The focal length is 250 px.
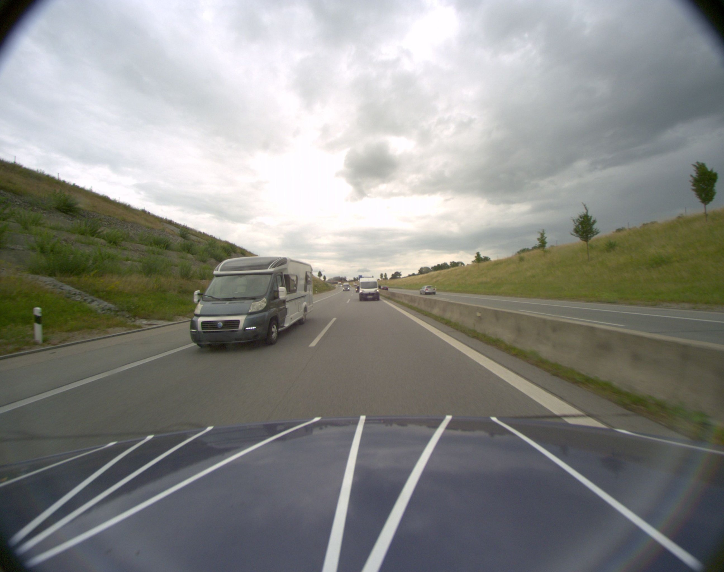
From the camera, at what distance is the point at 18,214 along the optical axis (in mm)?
19874

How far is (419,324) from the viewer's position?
10.4 metres

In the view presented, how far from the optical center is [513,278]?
122 ft

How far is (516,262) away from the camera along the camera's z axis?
4553cm

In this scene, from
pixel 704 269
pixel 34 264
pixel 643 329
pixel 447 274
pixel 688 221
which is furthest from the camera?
pixel 447 274

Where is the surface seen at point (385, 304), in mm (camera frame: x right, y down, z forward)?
(1897, 1317, 22159)

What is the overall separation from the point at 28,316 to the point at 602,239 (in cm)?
5102

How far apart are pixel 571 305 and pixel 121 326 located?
25344 millimetres

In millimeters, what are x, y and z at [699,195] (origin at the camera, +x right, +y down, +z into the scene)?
(30874, -8553, 23392)

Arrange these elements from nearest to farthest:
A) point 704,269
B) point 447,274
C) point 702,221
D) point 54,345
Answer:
point 54,345, point 704,269, point 702,221, point 447,274

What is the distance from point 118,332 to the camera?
32.9 feet

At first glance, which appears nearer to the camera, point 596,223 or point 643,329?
point 643,329

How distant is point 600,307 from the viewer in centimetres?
1589

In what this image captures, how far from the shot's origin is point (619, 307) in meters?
16.1

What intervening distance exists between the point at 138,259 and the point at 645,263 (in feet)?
146

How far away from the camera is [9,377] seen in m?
5.44

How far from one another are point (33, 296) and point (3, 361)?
5501 millimetres

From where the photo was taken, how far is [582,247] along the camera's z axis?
3463cm

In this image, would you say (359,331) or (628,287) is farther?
(628,287)

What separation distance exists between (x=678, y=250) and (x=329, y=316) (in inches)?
1145

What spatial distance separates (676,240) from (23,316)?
4280 centimetres

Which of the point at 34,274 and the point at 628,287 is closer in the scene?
the point at 34,274

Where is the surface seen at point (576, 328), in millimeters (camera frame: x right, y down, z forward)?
(7951, 1482, 9478)
